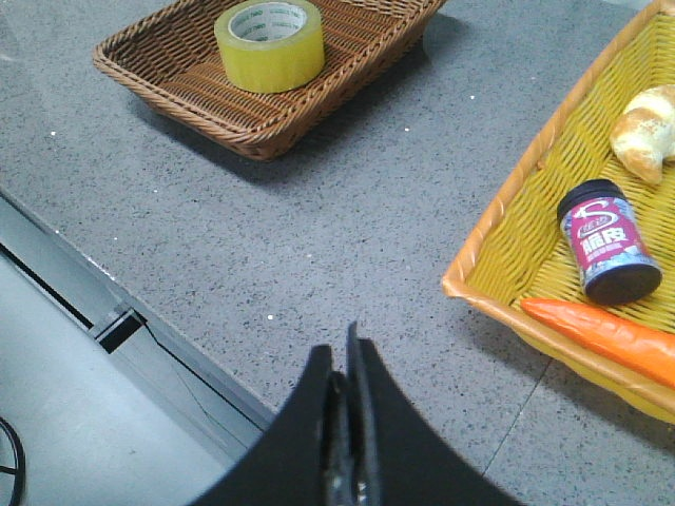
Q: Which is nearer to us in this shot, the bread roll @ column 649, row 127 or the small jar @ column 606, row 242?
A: The small jar
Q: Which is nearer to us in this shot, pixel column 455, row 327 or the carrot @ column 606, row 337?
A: The carrot @ column 606, row 337
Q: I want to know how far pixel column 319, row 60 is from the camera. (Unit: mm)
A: About 545mm
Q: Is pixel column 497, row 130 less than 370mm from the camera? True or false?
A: False
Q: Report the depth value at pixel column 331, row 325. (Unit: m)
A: About 0.379m
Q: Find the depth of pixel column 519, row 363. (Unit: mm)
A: About 350mm
